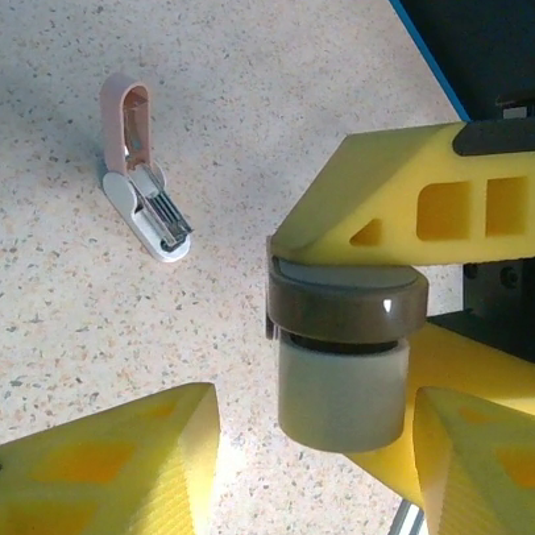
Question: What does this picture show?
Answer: A close-up view of yellow gripper fingers around a grey cylindrical object with a dark band, above a speckled surface where a small pink and white stapler lies open.

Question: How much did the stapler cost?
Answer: The photo doesn't show its price, so I can't tell.

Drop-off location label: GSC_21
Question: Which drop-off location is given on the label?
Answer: GSC_21

Question: For alignment with the hinged-open stapler at (x=144, y=179), would you move the gripper left or right?
Answer: Left, as far as I can tell.

Question: In the approach direction, what's the distance between the fingertips and the hinged-open stapler at (x=144, y=179)?
Answer: Around 21.1 centimetres forward.

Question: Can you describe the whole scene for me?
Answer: A pale, speckled surface fills the background, with a dark, blue-edged area in the upper right corner. Yellow gripper parts reach in from the bottom and the right, near a grey cylinder with a dark band. Off to the left, a pink and white stapler lies hinged open.

